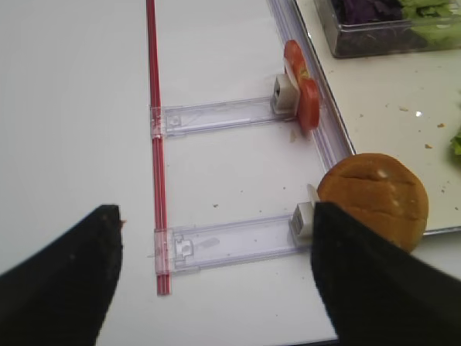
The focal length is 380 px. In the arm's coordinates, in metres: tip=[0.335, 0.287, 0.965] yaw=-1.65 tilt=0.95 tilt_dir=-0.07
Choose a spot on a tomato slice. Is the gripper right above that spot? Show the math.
Tomato slice: at (309, 107)
Where the gripper would land: (217, 326)
Error right in the picture ≈ 0.087 m
Error up in the picture ≈ 0.173 m
Picture right, in the arm's axes = (cos(yaw), sin(yaw)) = (cos(-1.65), sin(-1.65)) = (-0.079, -0.997)
Picture up, in the arm's axes = (-sin(yaw), cos(yaw)) = (0.997, -0.079)
Move = error right × picture right + error up × picture up = 0.087 × (-0.079, -0.997) + 0.173 × (0.997, -0.079) = (0.166, -0.100) m
Goal = tip + move = (0.335, 0.287) + (0.166, -0.100) = (0.501, 0.187) m
Length of the move = √(0.166² + (-0.100)²) = 0.194 m
Lined up (within 0.02 m)? 0.194 ≥ 0.02, so no
